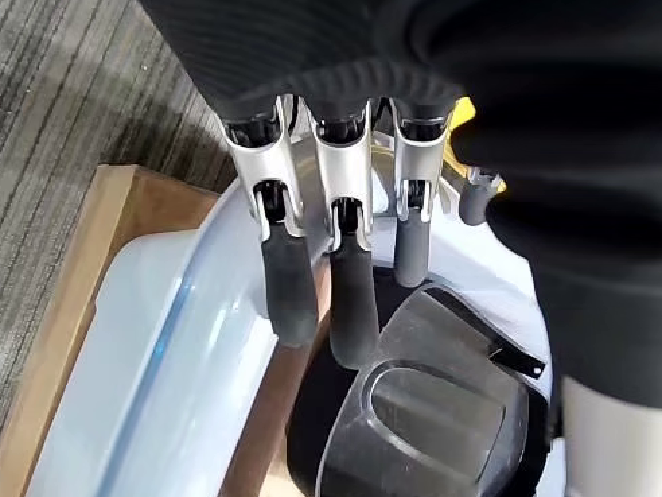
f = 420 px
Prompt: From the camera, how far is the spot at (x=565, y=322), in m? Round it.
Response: The depth is 0.06 metres.

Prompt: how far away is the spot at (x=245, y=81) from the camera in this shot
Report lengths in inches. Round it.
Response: Its depth is about 3 inches.

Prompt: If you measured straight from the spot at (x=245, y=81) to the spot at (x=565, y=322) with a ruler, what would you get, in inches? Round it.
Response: It's about 3 inches.

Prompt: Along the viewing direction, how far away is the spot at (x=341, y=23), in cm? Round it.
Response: It's about 7 centimetres away.

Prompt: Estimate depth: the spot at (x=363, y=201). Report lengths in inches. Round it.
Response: 5 inches, roughly.

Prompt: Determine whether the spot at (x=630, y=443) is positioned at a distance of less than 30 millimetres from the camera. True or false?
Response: False.

